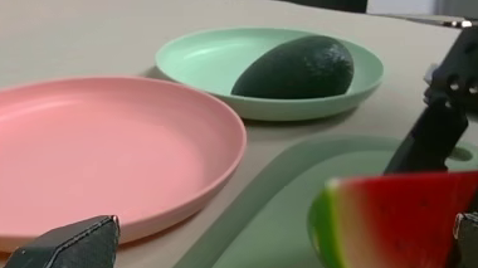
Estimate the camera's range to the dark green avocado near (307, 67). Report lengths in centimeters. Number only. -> 35.3
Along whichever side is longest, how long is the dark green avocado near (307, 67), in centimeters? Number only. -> 8.0
